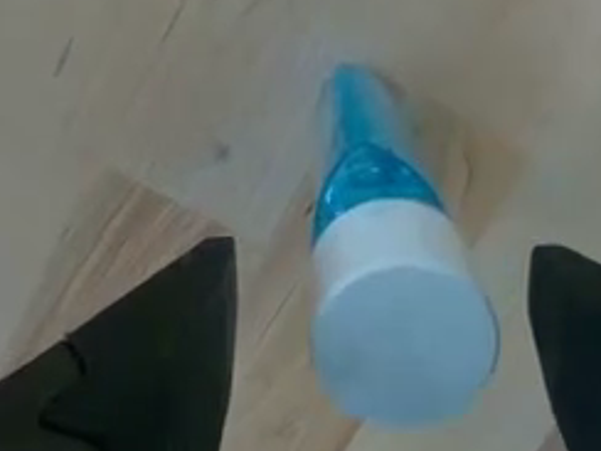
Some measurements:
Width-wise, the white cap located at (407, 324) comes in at 2 cm.
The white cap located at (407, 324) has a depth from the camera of 8 cm.
